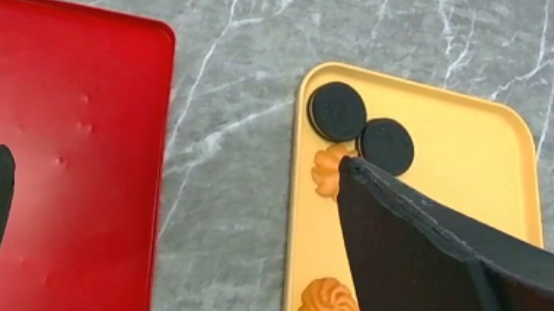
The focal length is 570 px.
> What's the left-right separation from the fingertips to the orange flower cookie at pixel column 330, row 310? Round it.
9 cm to the right
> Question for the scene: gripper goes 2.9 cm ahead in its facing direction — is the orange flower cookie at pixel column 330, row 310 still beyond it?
Yes
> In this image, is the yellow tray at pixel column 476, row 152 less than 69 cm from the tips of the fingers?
Yes
